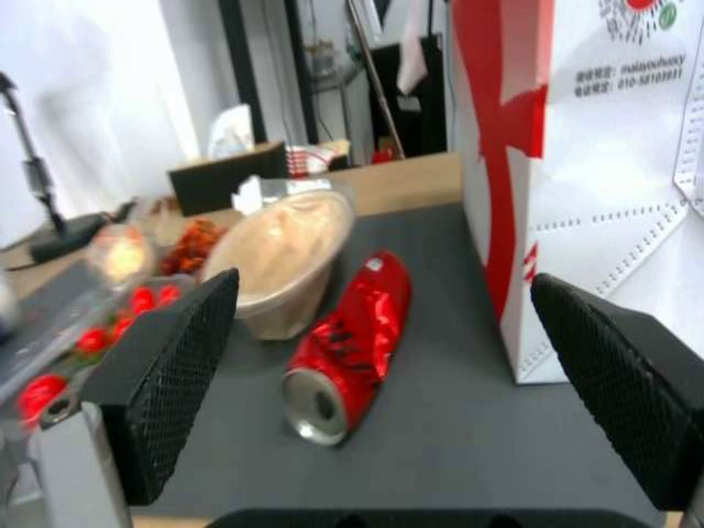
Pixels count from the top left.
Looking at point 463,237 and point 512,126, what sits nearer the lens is point 512,126.
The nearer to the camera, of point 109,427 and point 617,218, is point 109,427.
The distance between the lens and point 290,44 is one hundred thirty-three centimetres.
